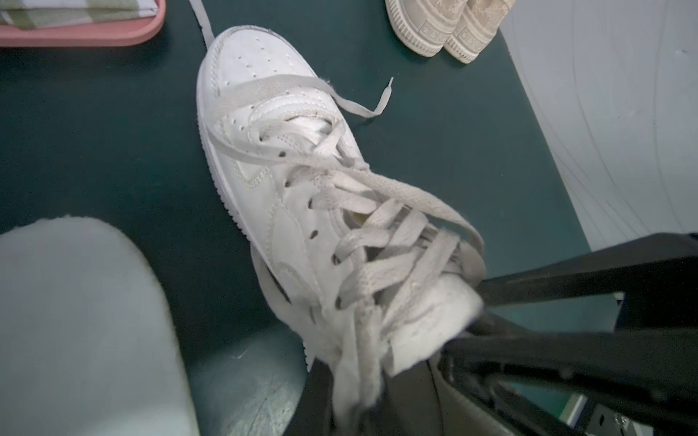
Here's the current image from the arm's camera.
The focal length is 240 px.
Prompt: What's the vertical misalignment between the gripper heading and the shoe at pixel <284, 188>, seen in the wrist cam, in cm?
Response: 5.2 cm up

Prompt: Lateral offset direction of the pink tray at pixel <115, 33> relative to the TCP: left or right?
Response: Left

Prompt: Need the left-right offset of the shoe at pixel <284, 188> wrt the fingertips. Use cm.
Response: 2.6 cm to the left

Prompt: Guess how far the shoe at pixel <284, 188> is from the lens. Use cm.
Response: 10.0 cm

